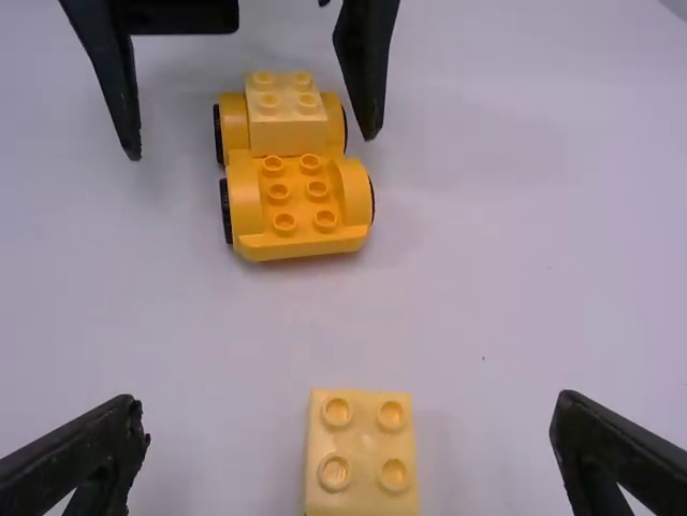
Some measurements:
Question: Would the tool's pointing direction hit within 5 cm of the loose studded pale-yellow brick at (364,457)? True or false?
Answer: true

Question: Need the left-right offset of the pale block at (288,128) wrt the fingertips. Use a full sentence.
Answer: The side offset from the fingertips to the pale block at (288,128) works out to 2.5 cm left.

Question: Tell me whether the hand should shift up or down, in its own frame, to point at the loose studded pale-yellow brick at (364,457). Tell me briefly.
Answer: You'd move down.

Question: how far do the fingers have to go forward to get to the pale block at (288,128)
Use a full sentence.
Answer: In the gripper's forward direction, the gap from the tips to the pale block at (288,128) measures 11.1 cm.

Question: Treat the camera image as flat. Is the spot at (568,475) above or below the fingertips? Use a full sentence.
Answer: The spot at (568,475) appears below the fingertips in the camera image.

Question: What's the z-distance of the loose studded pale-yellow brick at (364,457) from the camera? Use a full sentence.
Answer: By my estimate, the loose studded pale-yellow brick at (364,457) is 12.2 cm from the camera.

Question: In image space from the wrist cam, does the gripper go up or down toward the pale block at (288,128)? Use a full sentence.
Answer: In image space, the end effector points at the pale block at (288,128) after moving up.

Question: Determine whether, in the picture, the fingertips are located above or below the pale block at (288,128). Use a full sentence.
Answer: The fingertips appear below the pale block at (288,128) in the picture.

